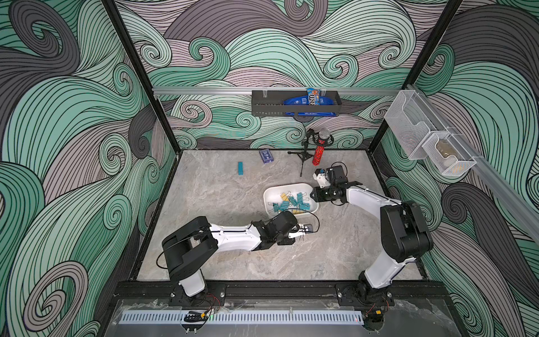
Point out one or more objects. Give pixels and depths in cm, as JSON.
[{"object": "blue card box", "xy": [266, 156], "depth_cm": 118.3}, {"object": "blue package in shelf", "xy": [299, 100], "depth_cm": 94.7}, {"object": "black left corner post", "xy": [151, 89], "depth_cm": 95.0}, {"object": "black microphone tripod stand", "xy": [312, 137], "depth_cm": 98.0}, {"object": "red glitter microphone", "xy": [324, 135], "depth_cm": 92.2}]
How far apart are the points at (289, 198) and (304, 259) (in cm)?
27.6
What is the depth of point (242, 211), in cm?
97.6
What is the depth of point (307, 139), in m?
1.04
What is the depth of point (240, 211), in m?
0.97
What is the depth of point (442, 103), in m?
0.78
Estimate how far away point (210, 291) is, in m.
0.75
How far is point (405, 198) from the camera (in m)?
0.98
